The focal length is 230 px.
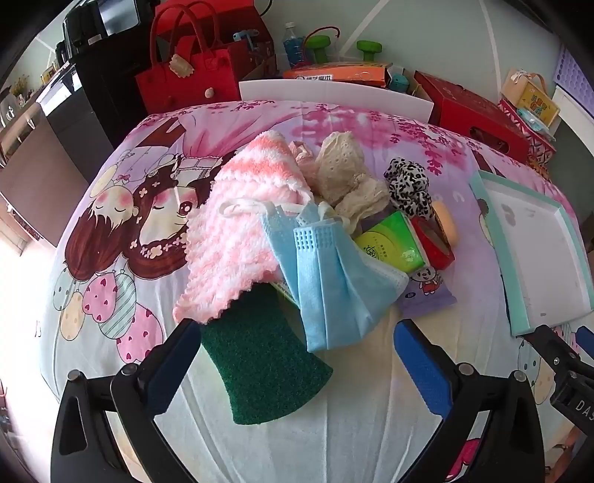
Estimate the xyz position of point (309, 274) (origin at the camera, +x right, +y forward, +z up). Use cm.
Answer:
(0.7, 11.8, -0.9)

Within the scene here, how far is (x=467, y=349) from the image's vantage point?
0.519 feet

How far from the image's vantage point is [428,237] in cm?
17.6

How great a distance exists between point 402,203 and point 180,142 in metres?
0.34

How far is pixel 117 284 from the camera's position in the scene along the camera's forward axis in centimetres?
19.8

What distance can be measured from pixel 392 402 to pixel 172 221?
28.5 centimetres

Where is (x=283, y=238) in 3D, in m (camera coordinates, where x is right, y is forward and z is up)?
(-0.007, 0.126, 0.009)

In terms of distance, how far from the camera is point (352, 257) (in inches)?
4.91

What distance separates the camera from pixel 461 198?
0.811ft

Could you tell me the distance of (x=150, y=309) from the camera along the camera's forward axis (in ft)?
0.61

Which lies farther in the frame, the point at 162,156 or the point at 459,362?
the point at 162,156

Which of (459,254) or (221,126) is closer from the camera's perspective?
(459,254)

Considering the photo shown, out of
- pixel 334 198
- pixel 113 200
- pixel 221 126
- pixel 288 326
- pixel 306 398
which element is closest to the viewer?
pixel 306 398

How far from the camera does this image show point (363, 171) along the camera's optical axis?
0.626 ft

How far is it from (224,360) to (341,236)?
11.2cm

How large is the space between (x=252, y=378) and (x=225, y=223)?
0.375ft

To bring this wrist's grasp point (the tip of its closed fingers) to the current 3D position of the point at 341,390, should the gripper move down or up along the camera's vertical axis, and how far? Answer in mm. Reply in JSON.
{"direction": "down", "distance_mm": 69}

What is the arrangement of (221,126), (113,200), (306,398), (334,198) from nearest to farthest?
1. (306,398)
2. (334,198)
3. (113,200)
4. (221,126)

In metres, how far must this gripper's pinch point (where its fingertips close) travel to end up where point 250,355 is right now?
0.05

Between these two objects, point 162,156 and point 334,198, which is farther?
point 162,156

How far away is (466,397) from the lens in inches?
1.80

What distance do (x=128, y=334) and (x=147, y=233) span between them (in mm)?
119

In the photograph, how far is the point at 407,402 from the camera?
143 mm

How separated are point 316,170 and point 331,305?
113 millimetres

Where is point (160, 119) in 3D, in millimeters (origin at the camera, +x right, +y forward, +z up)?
(-292, 363, 294)

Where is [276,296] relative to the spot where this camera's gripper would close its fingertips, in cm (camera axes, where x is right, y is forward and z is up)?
(-1.4, 3.1, 0.6)

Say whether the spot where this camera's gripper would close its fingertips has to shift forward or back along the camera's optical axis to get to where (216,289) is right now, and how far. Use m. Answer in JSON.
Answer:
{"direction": "forward", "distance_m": 0.019}
